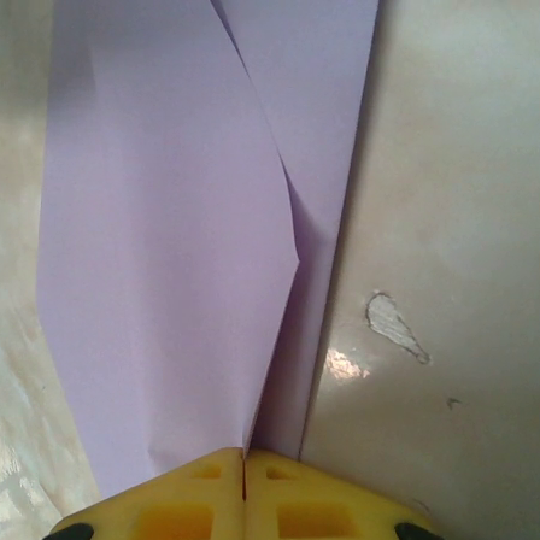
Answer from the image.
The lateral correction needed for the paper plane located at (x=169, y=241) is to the left.
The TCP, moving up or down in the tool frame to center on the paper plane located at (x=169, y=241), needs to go 3.9 cm up.
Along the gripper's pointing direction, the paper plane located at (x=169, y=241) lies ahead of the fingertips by 2.5 cm.
